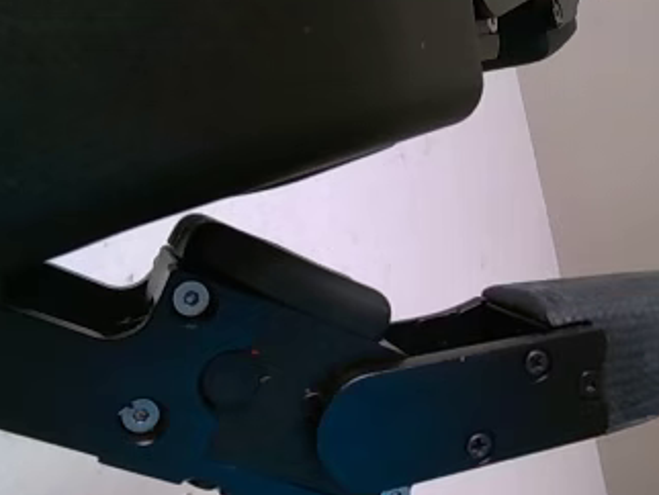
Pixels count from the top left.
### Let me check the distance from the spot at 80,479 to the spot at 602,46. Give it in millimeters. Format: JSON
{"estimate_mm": 467}

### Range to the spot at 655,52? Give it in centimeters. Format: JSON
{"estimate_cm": 53.4}

